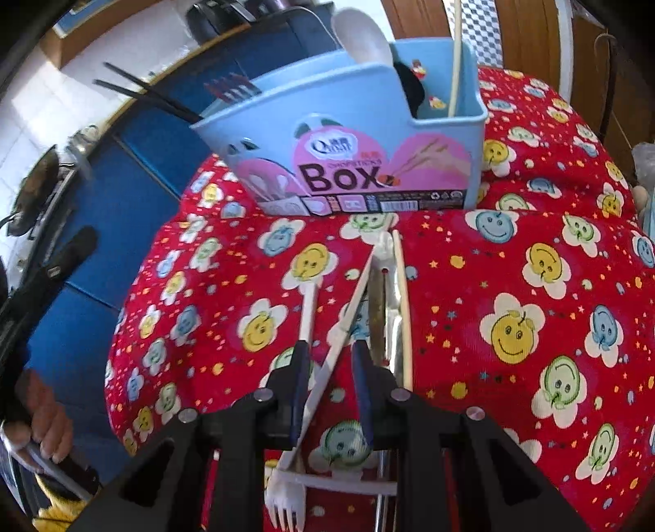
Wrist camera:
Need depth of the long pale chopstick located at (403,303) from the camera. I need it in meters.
0.133 m.
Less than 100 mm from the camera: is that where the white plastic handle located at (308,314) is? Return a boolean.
False
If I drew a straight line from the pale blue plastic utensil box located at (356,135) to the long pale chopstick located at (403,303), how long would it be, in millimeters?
97 mm.
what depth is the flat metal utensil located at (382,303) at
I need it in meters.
0.141 m.
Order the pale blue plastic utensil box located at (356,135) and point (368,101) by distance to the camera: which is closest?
Point (368,101).
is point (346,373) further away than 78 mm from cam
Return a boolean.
True
